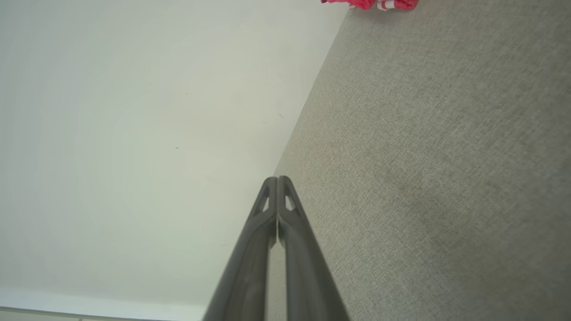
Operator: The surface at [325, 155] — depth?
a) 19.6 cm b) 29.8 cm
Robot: b
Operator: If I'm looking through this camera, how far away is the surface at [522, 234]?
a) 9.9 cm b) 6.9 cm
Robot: a
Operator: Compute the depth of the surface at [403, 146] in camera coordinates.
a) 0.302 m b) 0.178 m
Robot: b
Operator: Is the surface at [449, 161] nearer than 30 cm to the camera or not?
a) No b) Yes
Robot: b
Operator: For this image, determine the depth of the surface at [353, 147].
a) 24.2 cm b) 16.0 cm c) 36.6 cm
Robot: a
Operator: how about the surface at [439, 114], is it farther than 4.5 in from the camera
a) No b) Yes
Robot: b
